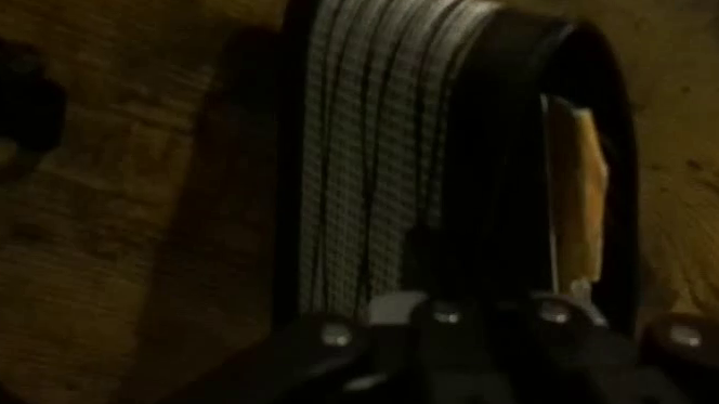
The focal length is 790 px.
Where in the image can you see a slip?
[574,195]

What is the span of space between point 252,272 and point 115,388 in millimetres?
58

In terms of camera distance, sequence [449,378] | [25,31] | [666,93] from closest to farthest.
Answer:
[449,378], [25,31], [666,93]

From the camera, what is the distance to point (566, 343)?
12.1 centimetres

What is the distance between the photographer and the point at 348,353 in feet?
0.387

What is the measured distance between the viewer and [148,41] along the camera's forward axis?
0.758 ft

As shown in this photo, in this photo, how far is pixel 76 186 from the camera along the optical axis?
23.5cm

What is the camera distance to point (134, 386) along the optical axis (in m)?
0.252

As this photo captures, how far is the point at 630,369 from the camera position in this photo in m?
0.108

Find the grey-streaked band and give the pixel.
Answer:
(374,141)

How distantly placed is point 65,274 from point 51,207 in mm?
21

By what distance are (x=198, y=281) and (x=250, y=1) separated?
0.088m

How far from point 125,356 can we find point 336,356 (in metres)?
0.153

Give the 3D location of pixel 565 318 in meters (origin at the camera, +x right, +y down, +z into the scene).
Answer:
(0.033, 0.019, 0.129)

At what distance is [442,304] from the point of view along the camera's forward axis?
132mm

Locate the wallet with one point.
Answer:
(449, 152)

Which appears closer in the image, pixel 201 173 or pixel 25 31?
pixel 25 31

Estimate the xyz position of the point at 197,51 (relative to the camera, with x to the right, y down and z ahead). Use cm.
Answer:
(-4.8, -4.5, 23.5)

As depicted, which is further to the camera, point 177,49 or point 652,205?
point 652,205

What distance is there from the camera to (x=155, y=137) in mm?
237
